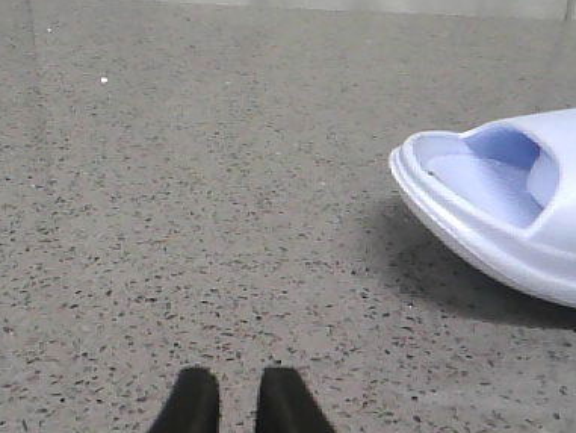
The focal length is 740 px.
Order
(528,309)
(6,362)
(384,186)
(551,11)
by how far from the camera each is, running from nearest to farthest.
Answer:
1. (6,362)
2. (528,309)
3. (384,186)
4. (551,11)

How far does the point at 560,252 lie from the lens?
9.43 inches

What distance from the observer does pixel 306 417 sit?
9.6cm

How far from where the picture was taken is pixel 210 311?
9.67 inches

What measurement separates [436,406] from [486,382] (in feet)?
0.07

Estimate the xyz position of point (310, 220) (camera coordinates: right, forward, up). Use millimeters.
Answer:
(9, 304, -2)

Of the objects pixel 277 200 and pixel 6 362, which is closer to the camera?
pixel 6 362

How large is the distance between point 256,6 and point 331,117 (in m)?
0.23

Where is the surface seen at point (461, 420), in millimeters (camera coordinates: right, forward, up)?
(48, 213, -57)

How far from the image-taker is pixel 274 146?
36.6cm

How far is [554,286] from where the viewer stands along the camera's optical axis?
24.2cm

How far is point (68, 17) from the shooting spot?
1.751 ft

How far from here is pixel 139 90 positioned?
420mm

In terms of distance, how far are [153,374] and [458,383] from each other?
0.296 feet

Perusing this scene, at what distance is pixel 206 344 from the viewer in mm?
230

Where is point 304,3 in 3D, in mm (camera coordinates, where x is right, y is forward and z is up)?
(13, 602, 171)

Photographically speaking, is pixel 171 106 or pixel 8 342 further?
pixel 171 106

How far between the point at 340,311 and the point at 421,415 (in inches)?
1.95

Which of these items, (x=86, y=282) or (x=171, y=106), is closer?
(x=86, y=282)

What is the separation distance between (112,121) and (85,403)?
20.2 centimetres

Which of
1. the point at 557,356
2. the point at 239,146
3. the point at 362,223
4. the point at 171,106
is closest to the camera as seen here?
the point at 557,356

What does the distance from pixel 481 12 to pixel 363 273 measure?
0.41 meters

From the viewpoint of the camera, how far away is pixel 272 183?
330mm
